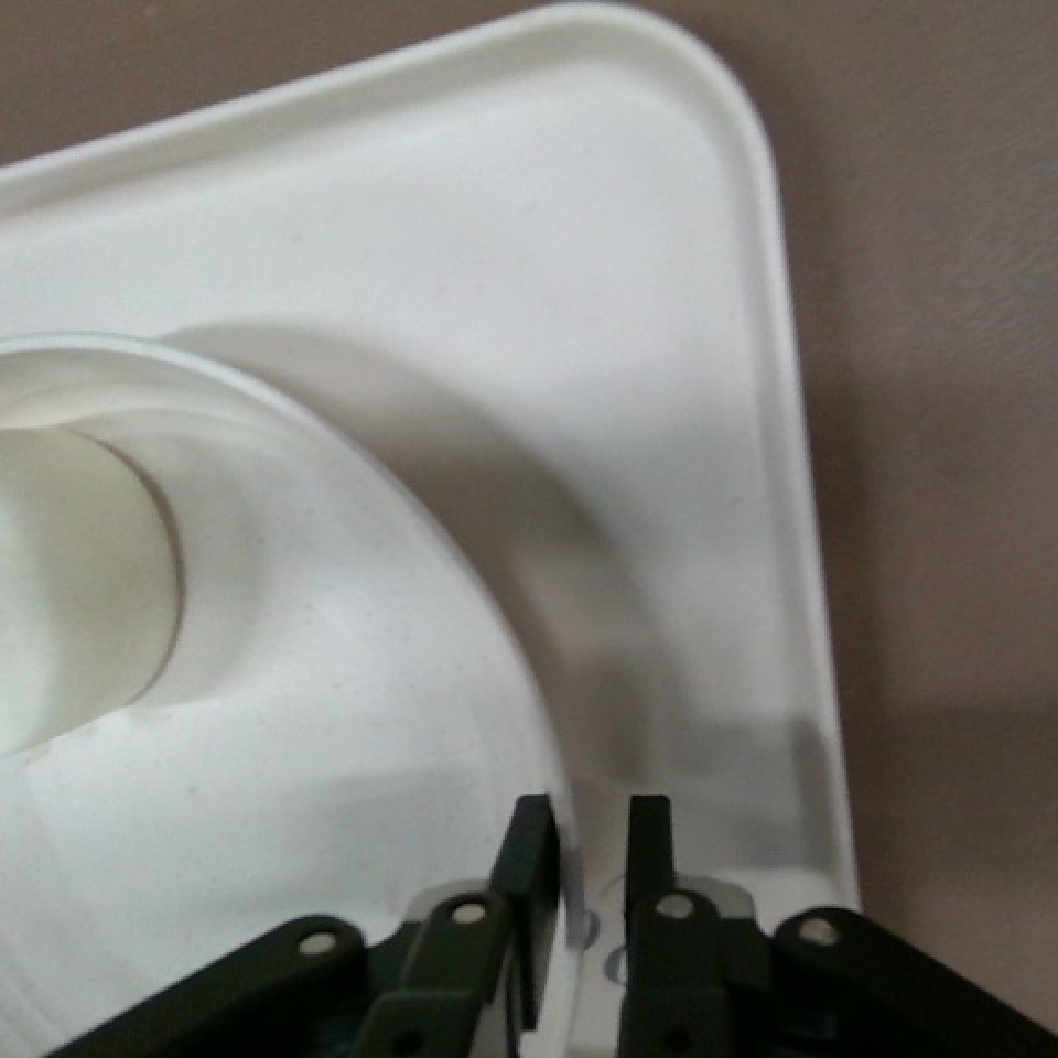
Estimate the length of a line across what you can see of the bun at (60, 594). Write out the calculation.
Actual size ≈ 5.6 cm
Opposite edges: (60, 430), (60, 732)
Size in pixels = 732 - 430 = 302 px
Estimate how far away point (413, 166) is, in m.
0.154
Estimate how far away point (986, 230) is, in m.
0.135
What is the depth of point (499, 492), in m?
0.162
